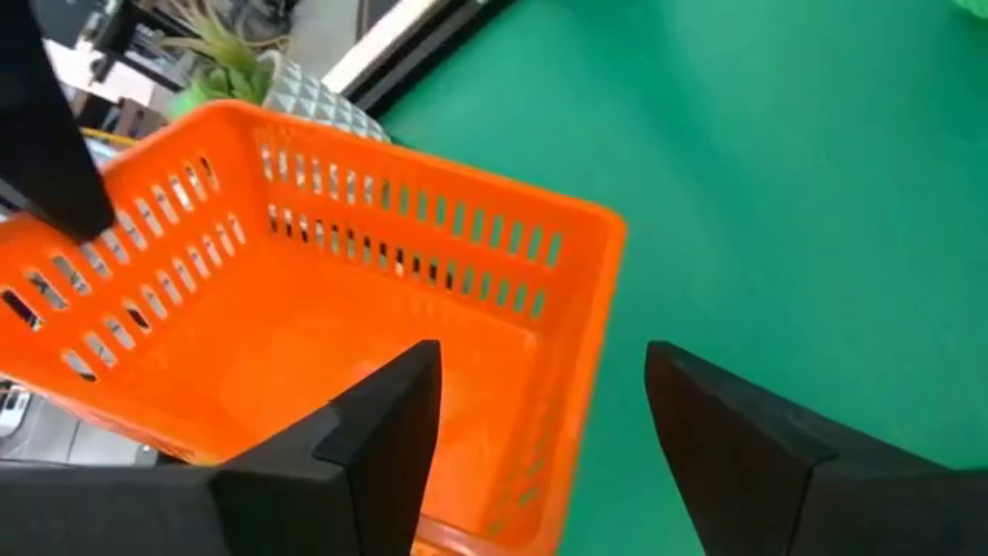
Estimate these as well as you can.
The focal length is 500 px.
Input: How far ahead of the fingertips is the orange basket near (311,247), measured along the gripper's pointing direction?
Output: About 10.3 cm.
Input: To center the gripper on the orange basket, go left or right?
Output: Left.
